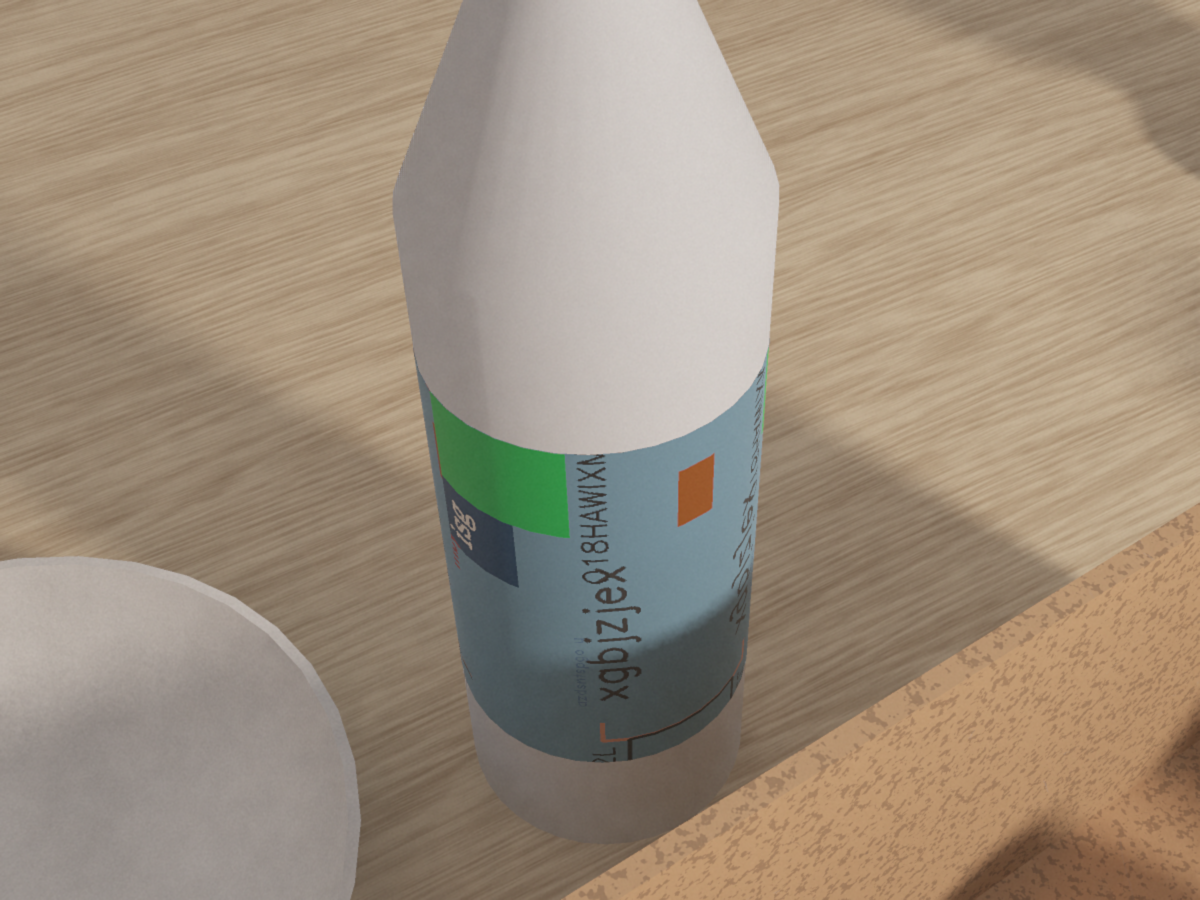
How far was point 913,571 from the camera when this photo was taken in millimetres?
465

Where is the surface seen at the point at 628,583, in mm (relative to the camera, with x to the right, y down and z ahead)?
(6, 29, 324)

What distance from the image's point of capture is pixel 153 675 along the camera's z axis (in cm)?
42.0

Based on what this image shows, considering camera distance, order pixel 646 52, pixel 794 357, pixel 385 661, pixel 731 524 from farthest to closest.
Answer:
pixel 794 357 → pixel 385 661 → pixel 731 524 → pixel 646 52

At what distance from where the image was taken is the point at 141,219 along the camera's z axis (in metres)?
0.601

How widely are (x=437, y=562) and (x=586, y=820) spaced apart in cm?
11.1

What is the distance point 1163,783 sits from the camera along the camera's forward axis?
16.02 inches

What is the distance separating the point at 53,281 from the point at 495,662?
30.7 cm

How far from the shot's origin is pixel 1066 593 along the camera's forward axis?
1.001 ft

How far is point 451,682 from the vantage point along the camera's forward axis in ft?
1.443

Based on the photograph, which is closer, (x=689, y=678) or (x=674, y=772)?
(x=689, y=678)

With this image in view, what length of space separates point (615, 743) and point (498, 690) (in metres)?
0.031

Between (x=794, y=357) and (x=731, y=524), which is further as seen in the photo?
(x=794, y=357)

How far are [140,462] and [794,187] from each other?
276 millimetres

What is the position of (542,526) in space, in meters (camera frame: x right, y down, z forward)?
(-0.012, 0.016, 0.312)

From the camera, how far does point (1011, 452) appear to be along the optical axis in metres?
0.499

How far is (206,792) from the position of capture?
406mm

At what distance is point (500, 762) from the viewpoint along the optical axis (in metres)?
0.395

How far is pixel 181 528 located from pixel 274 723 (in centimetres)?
10.8

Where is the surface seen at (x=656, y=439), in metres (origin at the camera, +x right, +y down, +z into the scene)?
(0.011, -0.002, 0.295)

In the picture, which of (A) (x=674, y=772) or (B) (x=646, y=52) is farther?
(A) (x=674, y=772)

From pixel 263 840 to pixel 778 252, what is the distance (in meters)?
0.301

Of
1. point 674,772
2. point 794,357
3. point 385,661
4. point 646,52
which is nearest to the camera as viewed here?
point 646,52
